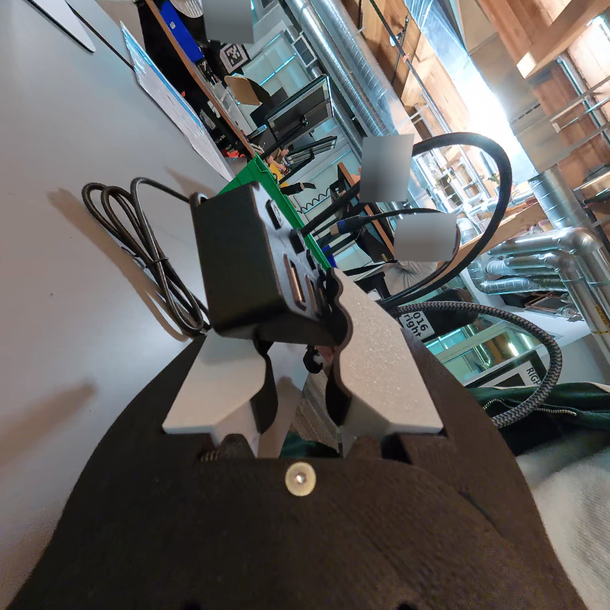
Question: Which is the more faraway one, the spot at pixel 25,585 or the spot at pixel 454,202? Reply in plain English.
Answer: The spot at pixel 454,202.

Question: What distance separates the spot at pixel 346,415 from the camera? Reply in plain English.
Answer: I'd estimate 72 mm.

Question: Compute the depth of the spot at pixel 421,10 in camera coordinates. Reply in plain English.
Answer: About 2219 mm.

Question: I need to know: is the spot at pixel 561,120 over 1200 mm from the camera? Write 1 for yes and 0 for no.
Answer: 1

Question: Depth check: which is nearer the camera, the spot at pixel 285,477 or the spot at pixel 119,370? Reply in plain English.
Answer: The spot at pixel 285,477 is in front.

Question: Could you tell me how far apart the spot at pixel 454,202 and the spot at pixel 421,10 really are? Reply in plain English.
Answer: Around 2752 mm.

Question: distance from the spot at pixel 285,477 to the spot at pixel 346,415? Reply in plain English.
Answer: About 26 mm.

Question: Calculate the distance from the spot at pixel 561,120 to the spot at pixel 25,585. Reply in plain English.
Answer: Around 3916 mm.

